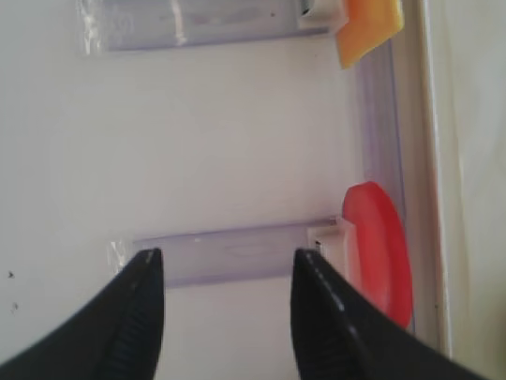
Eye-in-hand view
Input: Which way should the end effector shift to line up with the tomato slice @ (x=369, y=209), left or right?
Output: right
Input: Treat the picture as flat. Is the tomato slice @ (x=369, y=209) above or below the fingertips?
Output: above
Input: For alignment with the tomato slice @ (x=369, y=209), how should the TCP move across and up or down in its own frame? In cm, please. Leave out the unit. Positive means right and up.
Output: (7.2, -3.7)
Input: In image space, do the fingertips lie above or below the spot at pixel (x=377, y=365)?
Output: above
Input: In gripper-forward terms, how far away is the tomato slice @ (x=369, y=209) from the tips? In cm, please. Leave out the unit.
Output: 10.4
